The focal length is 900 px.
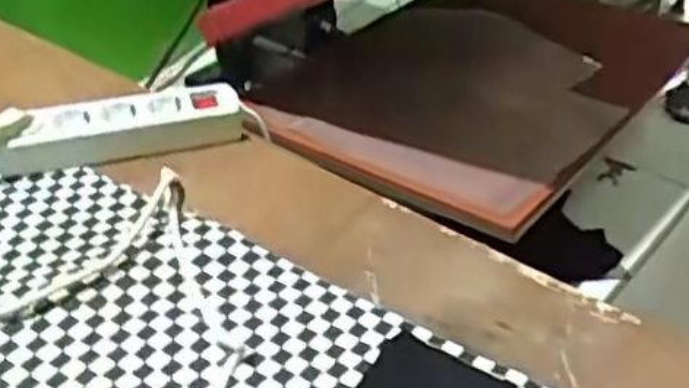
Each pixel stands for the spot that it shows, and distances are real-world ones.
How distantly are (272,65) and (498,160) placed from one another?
0.440 m

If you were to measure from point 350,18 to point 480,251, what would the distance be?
1318 mm

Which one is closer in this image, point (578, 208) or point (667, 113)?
point (578, 208)

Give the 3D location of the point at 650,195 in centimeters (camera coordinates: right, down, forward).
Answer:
(46.4, 0.2, 134.2)

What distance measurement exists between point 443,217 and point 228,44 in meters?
0.680

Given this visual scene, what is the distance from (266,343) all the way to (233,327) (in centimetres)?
3.2

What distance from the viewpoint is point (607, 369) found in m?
0.666

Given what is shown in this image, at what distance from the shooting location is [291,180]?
867 mm

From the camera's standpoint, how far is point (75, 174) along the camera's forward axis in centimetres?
89.8

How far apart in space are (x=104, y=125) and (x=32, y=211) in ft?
0.415

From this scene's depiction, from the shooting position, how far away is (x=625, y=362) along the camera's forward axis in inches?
26.58

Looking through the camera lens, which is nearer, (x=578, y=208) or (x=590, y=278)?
(x=590, y=278)

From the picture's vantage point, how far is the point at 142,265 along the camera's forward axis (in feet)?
2.482

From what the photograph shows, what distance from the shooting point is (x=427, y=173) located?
1031 millimetres

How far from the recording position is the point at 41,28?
1310mm

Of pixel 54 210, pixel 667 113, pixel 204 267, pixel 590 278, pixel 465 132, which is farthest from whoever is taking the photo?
pixel 667 113

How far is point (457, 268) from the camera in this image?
74.4cm

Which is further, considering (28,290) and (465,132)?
(465,132)

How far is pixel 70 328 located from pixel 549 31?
1.023 m

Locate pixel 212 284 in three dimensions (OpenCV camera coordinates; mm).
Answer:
(-108, 75, 743)

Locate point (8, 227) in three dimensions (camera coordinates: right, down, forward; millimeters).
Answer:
(-302, 30, 817)

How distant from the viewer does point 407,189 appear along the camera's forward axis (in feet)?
3.360

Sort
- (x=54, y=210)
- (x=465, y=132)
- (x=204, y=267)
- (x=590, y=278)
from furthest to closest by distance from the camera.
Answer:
(x=465, y=132) → (x=590, y=278) → (x=54, y=210) → (x=204, y=267)
